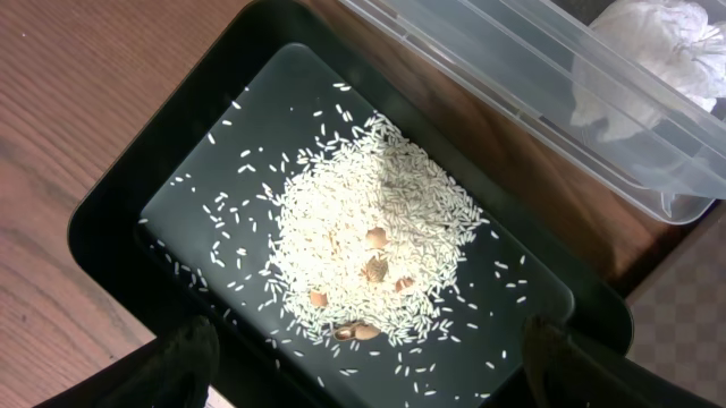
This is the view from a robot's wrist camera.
Only counting the approach direction, the black tray at (276, 24) is forward of the fingertip plane by 162 millimetres.
To center on the black tray at (276, 24), the arm must translate left.
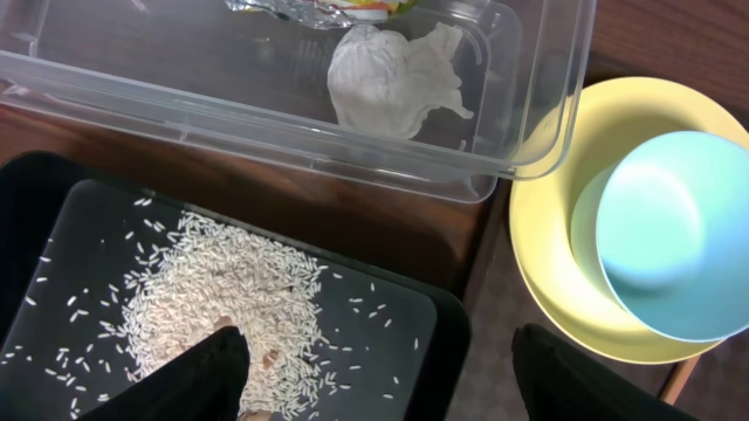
Only counting the approach direction, the black tray at (66, 202) is forward of the fingertip plane by 144 millimetres.
To center on the black tray at (66, 202), the arm must translate left.
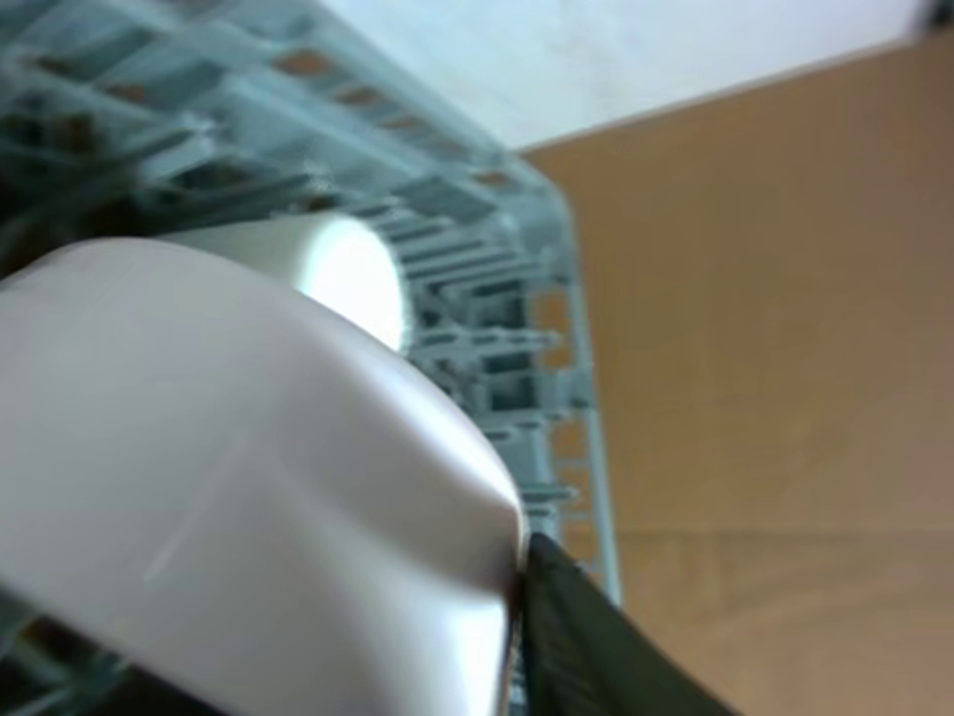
Only counting the approach direction, the grey rack at (2, 128) is forward of the fingertip plane by 146 millimetres.
To center on the grey rack at (2, 128), the arm must translate left.
